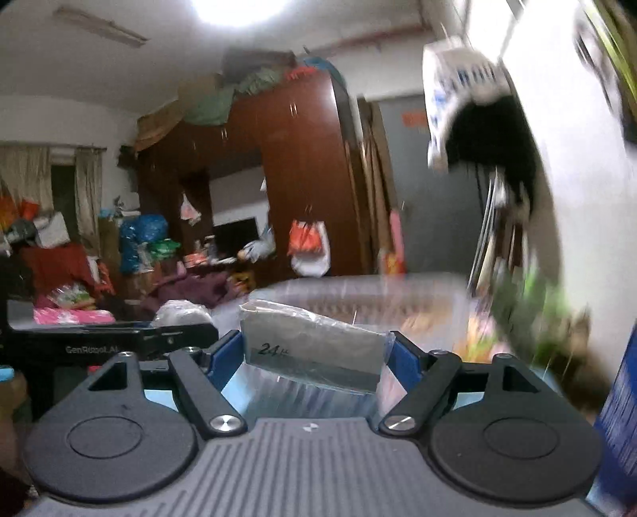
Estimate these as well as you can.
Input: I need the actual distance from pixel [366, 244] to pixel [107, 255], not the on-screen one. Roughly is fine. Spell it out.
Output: Three hundred six centimetres
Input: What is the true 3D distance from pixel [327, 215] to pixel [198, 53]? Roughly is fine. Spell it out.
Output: Two hundred forty centimetres
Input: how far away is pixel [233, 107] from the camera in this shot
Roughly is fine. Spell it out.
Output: Two hundred fifty-seven centimetres
